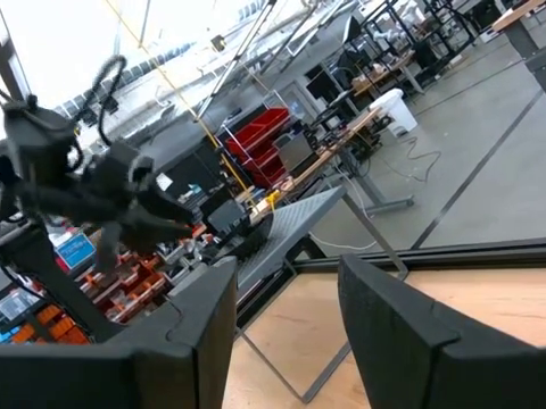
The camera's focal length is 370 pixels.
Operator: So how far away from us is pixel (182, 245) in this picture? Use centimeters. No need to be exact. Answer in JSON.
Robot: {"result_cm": 229}
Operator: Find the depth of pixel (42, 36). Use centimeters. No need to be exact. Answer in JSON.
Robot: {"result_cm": 284}
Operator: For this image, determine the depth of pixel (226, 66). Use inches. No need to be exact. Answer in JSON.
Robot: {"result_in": 183}
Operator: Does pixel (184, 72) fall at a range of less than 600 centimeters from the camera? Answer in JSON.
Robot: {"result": true}
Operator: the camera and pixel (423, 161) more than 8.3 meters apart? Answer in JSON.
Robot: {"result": false}
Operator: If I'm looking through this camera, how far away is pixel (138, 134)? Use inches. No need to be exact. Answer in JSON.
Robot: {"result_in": 171}
